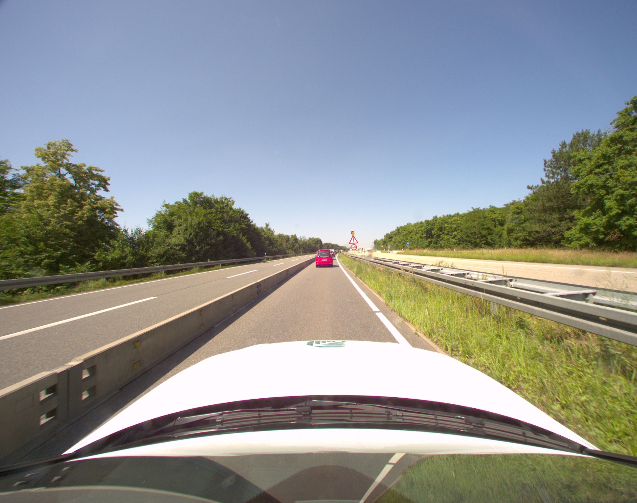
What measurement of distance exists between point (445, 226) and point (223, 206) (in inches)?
2186

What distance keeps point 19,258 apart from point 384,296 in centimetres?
1705

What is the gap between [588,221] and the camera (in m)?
17.5

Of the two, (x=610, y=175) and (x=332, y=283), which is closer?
(x=332, y=283)

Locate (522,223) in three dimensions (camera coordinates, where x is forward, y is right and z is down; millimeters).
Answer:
(32145, 26955, -3541)

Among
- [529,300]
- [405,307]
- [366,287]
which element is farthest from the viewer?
[366,287]

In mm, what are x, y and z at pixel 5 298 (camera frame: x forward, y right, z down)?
(9256, -12346, 1850)

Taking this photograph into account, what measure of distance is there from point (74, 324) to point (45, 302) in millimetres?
4552

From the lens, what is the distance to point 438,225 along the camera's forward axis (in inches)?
2508

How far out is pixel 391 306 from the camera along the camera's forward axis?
6291 mm

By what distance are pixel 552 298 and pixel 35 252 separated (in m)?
19.6

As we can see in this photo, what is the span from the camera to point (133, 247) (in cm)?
1686

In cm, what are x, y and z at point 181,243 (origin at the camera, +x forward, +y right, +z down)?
(2235, -1329, -65)

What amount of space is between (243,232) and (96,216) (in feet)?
78.9

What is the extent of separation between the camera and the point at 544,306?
114 inches

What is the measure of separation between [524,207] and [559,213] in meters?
5.07

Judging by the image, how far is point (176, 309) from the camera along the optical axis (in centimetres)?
643

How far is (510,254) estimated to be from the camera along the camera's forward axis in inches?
799

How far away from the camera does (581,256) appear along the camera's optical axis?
14.3 m

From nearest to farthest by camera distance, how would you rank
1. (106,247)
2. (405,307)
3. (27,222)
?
(405,307) → (27,222) → (106,247)

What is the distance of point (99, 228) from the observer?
16.3 meters

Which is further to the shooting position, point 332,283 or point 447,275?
point 332,283

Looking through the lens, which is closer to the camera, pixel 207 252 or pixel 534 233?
pixel 207 252
